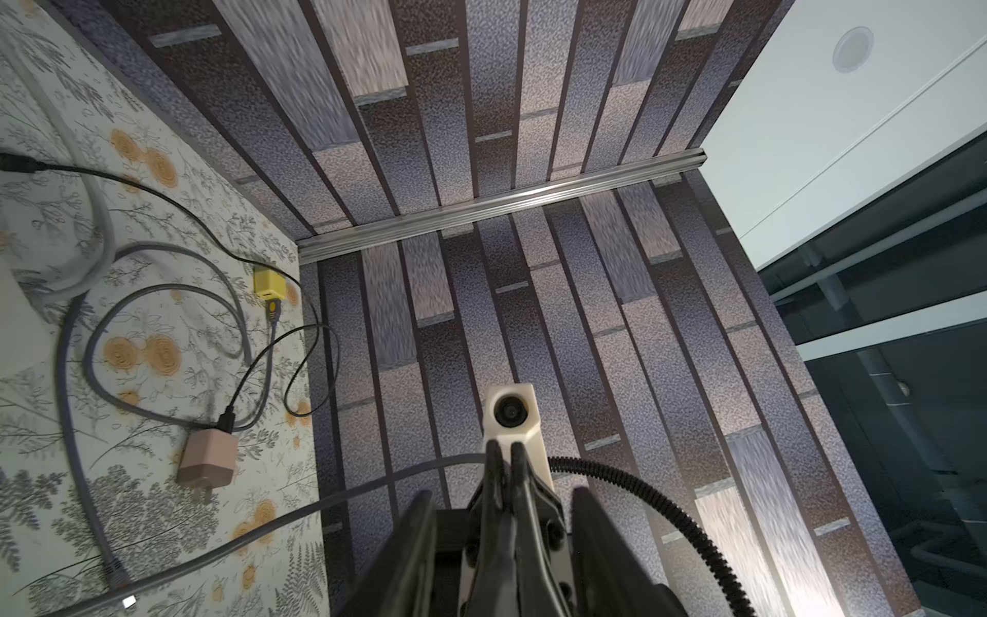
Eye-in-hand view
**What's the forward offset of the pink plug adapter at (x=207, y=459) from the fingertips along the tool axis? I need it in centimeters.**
16.9 cm along the approach axis.

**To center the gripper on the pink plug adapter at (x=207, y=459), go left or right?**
I'm going with left.

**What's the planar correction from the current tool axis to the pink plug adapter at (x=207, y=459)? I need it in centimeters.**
It's 27.5 cm to the left and 18.1 cm down in the gripper's frame.

